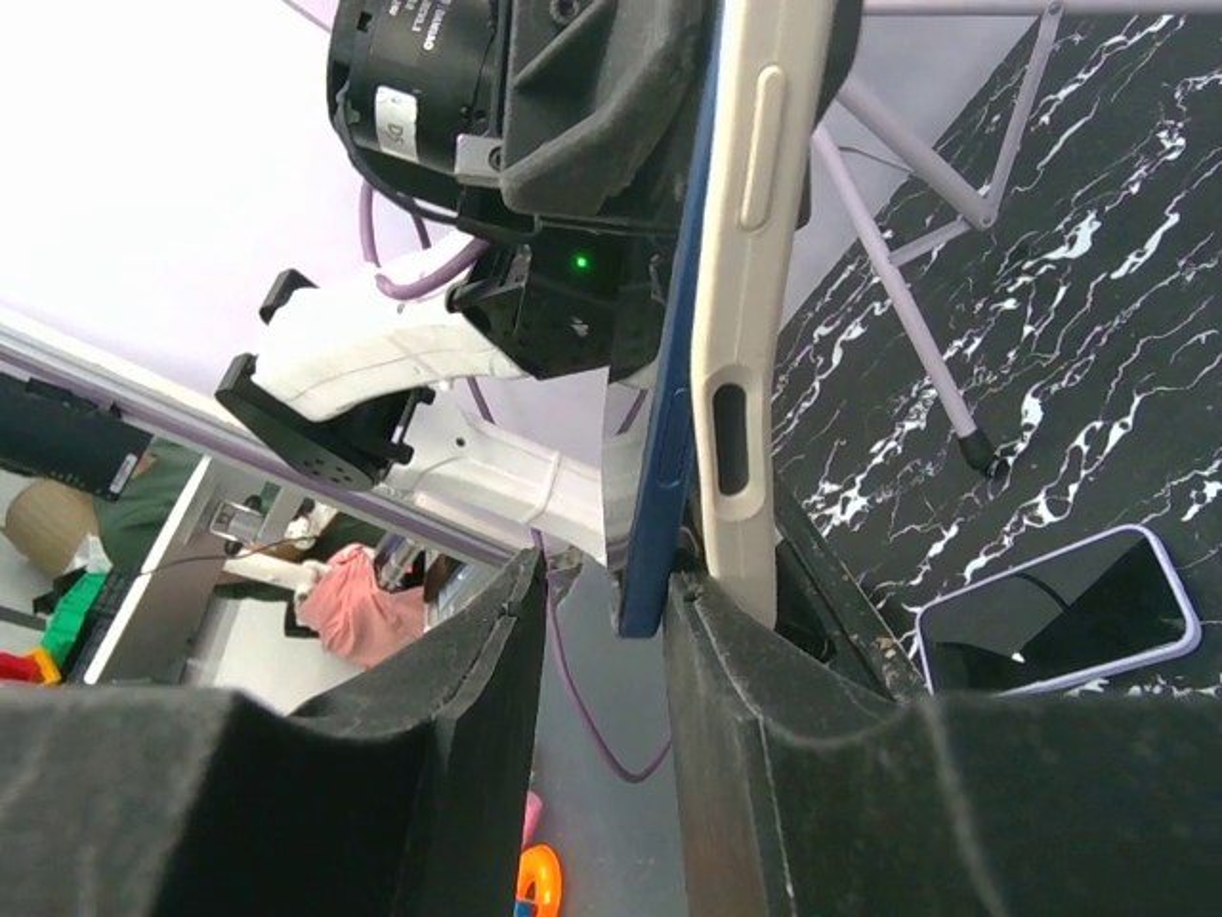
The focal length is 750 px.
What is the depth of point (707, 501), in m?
0.112
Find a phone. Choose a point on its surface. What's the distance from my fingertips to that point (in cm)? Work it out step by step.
Where the fingertips would meet: at (604, 566), depth ~ 14.9 cm
Phone: at (1096, 610), depth ~ 41.9 cm
Forward = object depth - fingertip depth = 41.9 - 14.9 = 27.0 cm
Right of the fingertips ~ 27.6 cm
Down from the fingertips ~ 6.2 cm
Total distance = sqrt(forward**2 + right**2 + down**2) = sqrt(27.0**2 + 27.6**2 + 6.2**2) = 39.1 cm
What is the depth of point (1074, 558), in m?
0.443
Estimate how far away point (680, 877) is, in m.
0.589
